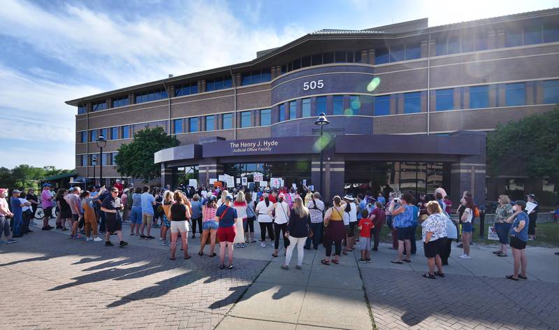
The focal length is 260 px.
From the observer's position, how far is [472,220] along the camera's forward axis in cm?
806

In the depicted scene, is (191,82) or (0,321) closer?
(0,321)

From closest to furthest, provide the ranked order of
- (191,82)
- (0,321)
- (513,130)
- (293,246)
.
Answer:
(0,321) → (293,246) → (513,130) → (191,82)

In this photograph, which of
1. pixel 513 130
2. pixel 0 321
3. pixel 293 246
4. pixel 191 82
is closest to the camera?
pixel 0 321

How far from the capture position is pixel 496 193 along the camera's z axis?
23.5m

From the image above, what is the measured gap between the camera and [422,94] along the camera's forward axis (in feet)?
77.5

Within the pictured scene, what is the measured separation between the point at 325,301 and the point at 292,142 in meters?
15.7

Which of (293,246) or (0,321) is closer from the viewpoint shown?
(0,321)

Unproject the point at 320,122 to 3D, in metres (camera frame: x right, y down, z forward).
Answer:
(2.04, -2.15, 13.18)

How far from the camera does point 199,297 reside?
4934mm

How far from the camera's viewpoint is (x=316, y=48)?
24562mm

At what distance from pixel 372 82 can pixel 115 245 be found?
23.4m

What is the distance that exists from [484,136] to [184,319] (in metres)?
22.9

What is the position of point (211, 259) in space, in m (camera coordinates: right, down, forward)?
(-1.89, 2.60, 7.30)

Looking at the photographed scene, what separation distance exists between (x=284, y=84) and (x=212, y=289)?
78.0 feet

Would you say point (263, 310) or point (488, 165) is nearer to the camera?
point (263, 310)

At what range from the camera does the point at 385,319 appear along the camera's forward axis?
14.1ft

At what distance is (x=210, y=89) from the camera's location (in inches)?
1307

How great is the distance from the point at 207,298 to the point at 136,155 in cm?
3066

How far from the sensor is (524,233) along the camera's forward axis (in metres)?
5.79

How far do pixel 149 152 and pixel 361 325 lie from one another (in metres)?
32.1

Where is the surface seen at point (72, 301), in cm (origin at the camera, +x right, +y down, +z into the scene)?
(-374, 246, 476)

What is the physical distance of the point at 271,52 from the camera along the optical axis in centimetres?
2680
